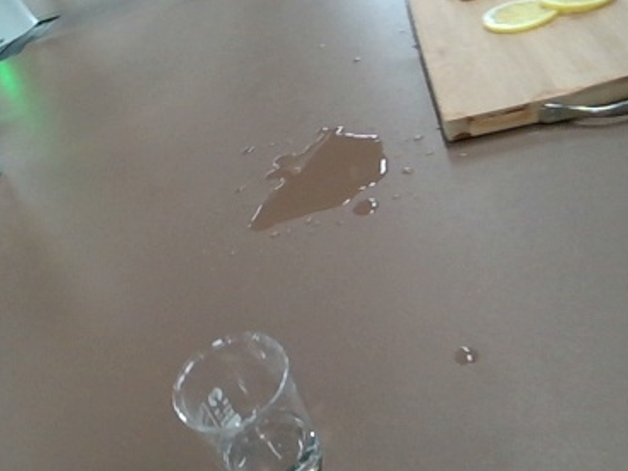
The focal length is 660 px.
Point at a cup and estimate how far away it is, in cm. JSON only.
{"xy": [253, 420], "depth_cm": 25.1}
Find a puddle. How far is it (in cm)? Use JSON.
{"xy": [340, 164], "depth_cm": 48.0}
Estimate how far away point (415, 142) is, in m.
0.47
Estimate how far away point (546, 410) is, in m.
0.27
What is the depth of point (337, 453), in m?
0.29
